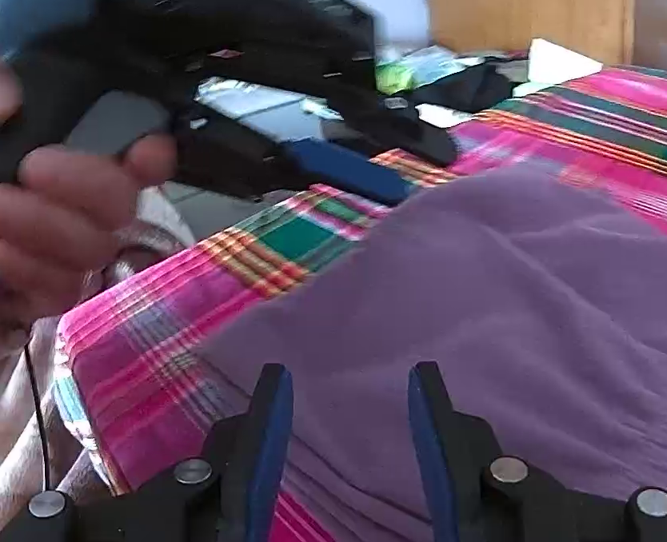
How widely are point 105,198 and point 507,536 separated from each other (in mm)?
119

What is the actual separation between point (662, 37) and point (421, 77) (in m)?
0.696

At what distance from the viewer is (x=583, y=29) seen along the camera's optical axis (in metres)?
0.965

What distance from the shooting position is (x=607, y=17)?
2.924 feet

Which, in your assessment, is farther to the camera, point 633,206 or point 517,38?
point 517,38

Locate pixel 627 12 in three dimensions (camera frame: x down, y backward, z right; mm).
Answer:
(-579, -850, 661)

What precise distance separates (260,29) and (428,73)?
90.1cm

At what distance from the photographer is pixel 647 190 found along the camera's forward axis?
28.5 cm

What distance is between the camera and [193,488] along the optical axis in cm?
7.5

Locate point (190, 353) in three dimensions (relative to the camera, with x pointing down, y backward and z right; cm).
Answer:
(3.6, -20.4, -6.1)

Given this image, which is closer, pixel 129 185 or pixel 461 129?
pixel 129 185

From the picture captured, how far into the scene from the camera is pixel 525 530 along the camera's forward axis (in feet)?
0.201

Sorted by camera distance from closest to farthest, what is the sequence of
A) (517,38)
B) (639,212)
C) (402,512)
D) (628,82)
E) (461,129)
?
(402,512)
(639,212)
(461,129)
(628,82)
(517,38)

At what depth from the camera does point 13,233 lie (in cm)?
10.8

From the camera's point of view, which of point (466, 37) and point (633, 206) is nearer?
point (633, 206)

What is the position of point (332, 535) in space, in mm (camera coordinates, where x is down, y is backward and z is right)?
(85, -142, -1)

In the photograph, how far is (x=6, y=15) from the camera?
9.9 centimetres

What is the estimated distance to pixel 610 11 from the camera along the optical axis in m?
0.875

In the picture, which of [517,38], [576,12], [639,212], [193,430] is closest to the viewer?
[193,430]

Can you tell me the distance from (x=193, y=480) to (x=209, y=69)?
0.108 metres

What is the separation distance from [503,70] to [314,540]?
1055mm

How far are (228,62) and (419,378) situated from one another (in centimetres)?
9.8

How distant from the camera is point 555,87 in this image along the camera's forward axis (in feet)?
1.529
